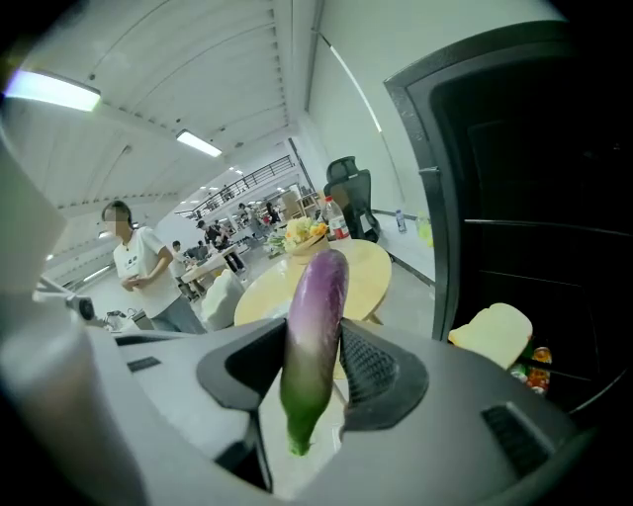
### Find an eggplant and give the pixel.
column 317, row 317

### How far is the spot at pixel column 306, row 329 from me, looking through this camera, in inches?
By my estimate, the spot at pixel column 306, row 329 is 3.8 inches from the camera.

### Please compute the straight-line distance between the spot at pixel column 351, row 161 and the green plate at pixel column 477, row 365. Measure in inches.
This image doesn't seem to have a green plate in it.

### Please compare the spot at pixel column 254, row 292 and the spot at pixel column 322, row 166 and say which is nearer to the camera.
Comparing the spot at pixel column 254, row 292 with the spot at pixel column 322, row 166, the nearer to the camera is the spot at pixel column 254, row 292.

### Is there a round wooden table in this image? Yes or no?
yes

